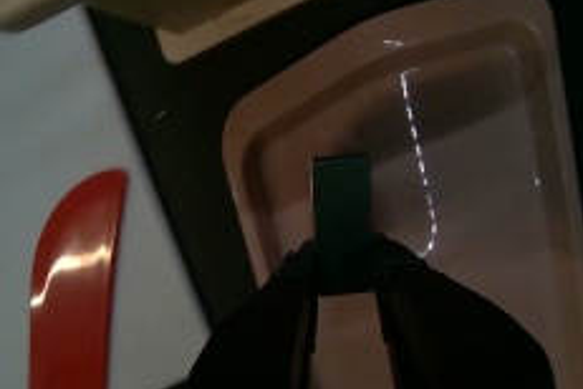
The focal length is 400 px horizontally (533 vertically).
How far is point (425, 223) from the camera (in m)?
0.188
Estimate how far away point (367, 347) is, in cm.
20.0
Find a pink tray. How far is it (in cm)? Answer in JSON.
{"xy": [503, 117], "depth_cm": 17.9}
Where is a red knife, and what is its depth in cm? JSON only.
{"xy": [76, 294], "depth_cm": 19.2}
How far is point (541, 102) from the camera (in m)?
0.173
